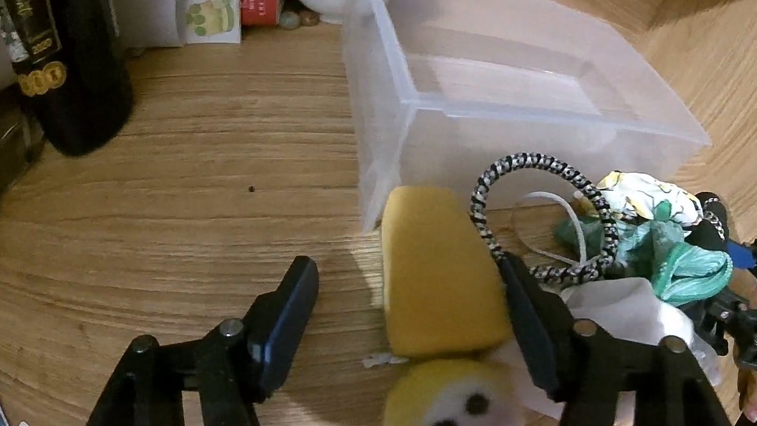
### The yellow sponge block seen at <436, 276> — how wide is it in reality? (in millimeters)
39 millimeters

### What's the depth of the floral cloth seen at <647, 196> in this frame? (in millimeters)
148 millimeters

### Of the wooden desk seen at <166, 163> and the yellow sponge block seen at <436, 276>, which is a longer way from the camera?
The wooden desk

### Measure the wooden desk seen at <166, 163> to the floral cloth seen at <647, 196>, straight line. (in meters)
0.261 meters

